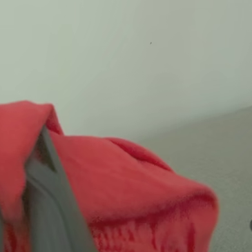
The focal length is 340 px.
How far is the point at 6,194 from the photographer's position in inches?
2.86

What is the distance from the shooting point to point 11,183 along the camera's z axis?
2.94 inches

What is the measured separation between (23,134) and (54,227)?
0.03m

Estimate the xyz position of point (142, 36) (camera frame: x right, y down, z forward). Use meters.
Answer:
(0.039, -0.233, 0.915)

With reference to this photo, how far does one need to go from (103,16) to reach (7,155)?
2.479 ft

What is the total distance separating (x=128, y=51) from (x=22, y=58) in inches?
12.81

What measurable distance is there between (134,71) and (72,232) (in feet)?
2.90

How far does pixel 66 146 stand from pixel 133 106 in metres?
0.88

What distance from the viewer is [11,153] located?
0.08 m

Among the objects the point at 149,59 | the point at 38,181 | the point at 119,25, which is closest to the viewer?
the point at 38,181

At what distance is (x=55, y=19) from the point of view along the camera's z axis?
2.236 feet

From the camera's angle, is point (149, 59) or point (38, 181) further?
point (149, 59)

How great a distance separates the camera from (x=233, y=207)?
611 millimetres

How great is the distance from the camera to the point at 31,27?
640 mm

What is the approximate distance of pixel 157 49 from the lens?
0.98 m

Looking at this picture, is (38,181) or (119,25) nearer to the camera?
(38,181)

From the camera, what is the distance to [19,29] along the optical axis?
2.038 ft

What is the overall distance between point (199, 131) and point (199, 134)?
0.02m

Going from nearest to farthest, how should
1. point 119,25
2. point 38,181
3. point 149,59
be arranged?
1. point 38,181
2. point 119,25
3. point 149,59

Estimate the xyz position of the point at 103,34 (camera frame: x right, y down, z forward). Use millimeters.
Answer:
(-52, -216, 803)

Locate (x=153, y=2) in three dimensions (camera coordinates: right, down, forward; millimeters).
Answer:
(67, -319, 904)

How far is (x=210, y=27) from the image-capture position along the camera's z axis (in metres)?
1.15
